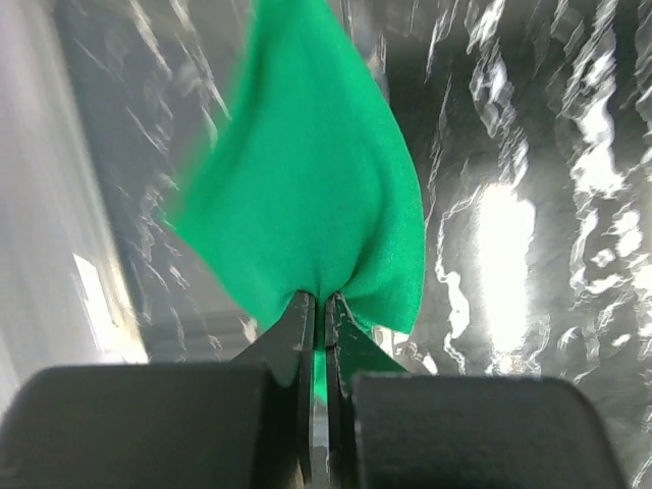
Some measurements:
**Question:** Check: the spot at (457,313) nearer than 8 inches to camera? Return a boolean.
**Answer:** False

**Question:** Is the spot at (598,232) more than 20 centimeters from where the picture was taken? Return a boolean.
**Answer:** True

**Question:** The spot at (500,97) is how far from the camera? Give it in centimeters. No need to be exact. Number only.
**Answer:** 29

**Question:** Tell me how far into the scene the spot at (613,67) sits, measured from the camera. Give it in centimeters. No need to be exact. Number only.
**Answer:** 27

